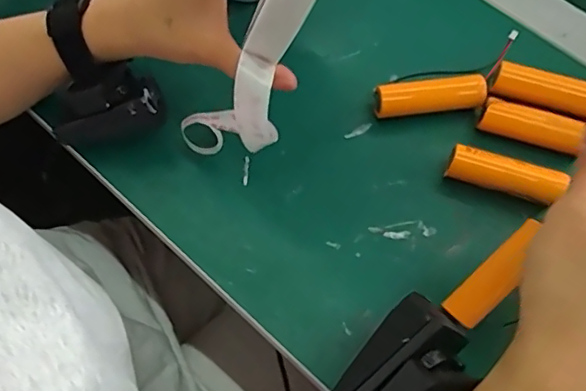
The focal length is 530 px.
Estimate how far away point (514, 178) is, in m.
0.332
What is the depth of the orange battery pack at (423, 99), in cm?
36.2
